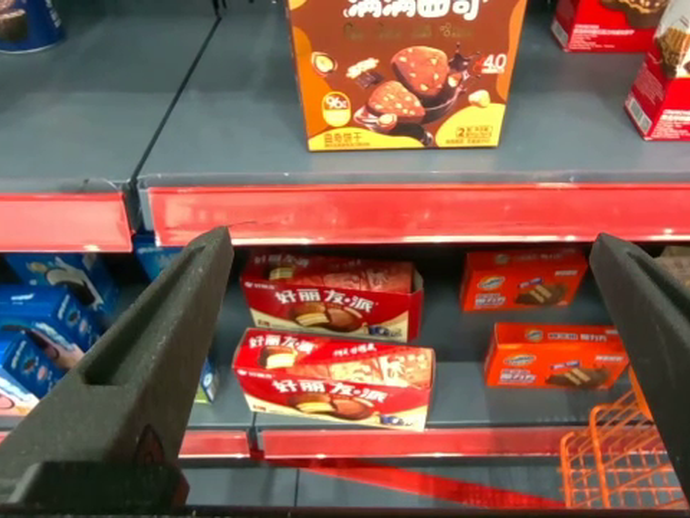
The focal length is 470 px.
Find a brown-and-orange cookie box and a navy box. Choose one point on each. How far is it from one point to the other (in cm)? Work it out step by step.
Brown-and-orange cookie box: pixel (315, 376), depth ≈ 51.1 cm
Navy box: pixel (36, 310), depth ≈ 54.1 cm
Gap across the image ≈ 33.7 cm
Depth gap = 54.1 - 51.1 = 3.0 cm
Straight-line distance = sqrt(gap across the image^2 + depth gap^2) = sqrt(33.7^2 + 3.0^2) = 33.8 cm
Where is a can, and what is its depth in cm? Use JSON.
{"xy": [17, 22], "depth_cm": 39.5}
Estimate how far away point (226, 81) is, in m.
0.39
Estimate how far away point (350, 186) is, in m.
0.30
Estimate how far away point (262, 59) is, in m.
0.41
